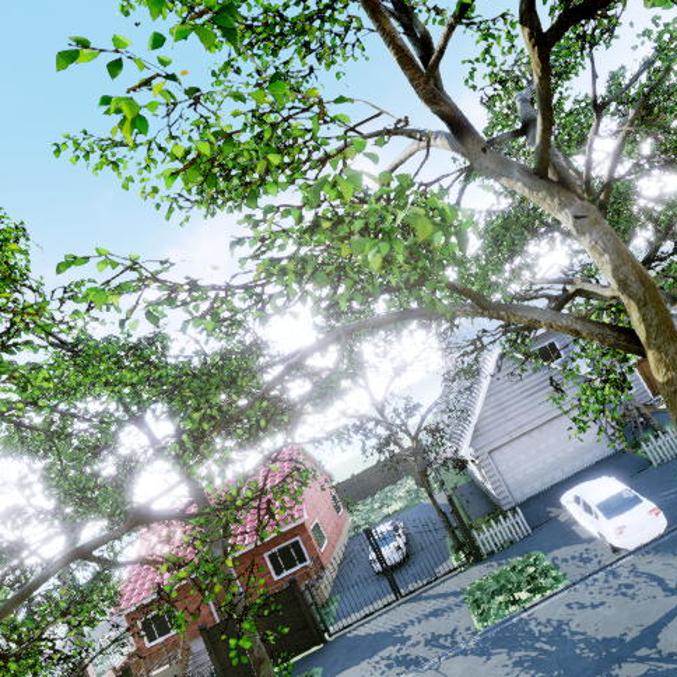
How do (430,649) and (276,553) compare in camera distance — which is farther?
(276,553)

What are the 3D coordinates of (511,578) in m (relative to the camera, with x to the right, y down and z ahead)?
(5.60, 7.69, 14.04)

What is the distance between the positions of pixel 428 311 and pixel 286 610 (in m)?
17.4

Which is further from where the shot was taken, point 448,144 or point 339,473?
point 339,473

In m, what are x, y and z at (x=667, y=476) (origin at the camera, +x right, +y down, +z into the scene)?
(11.85, 4.94, 15.07)

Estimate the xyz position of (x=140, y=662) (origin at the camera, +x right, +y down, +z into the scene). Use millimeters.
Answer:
(-9467, 15743, 23147)

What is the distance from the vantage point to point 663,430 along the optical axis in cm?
1821

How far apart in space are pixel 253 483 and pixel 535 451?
16.4 metres

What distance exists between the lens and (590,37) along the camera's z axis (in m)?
9.92

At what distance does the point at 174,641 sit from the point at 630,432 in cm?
2358

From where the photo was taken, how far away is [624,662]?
8.93 metres

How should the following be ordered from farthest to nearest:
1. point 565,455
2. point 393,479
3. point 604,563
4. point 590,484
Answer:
1. point 393,479
2. point 565,455
3. point 590,484
4. point 604,563

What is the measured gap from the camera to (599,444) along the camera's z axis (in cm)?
1838

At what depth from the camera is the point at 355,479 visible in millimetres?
40050

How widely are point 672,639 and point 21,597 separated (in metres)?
12.3

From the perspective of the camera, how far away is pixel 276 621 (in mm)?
17388

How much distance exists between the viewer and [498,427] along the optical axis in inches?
746

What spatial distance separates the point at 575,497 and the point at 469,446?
4.79 m

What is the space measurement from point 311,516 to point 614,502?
15564 millimetres

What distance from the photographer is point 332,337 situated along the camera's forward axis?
7.84m

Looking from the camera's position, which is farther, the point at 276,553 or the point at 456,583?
the point at 276,553

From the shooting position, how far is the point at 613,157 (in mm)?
13563

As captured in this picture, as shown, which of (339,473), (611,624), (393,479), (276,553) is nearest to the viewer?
(611,624)
